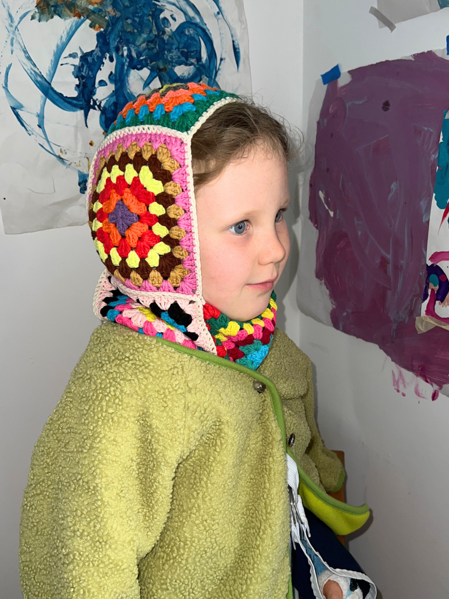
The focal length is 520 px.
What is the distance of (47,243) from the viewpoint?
42.5 inches

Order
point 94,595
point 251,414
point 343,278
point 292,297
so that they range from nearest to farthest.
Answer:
point 94,595 → point 251,414 → point 343,278 → point 292,297

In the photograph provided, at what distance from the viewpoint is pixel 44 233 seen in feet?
3.51

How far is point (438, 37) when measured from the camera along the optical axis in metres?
0.84

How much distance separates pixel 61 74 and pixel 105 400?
65 cm

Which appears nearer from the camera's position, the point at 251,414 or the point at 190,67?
the point at 251,414

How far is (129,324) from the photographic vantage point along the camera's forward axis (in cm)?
74

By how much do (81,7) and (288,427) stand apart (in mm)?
870

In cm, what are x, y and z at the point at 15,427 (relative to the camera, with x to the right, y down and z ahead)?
(-46, 28, 113)

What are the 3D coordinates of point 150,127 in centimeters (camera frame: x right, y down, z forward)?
(-10, -23, 70)

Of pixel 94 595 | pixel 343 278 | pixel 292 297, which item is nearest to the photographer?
pixel 94 595

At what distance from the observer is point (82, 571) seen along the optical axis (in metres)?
0.64

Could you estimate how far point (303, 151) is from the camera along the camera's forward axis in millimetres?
1220

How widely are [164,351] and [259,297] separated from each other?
17 cm

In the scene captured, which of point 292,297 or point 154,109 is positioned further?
point 292,297

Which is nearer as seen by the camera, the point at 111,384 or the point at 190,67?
the point at 111,384

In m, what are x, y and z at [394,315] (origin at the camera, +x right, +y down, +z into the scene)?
(0.33, 0.03, 1.01)

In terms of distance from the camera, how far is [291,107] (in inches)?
48.5

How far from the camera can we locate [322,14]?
111cm

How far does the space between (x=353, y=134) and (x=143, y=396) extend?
0.67 metres

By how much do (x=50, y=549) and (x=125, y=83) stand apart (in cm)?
84

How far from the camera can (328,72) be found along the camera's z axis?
3.66ft

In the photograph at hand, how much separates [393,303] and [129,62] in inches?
27.7
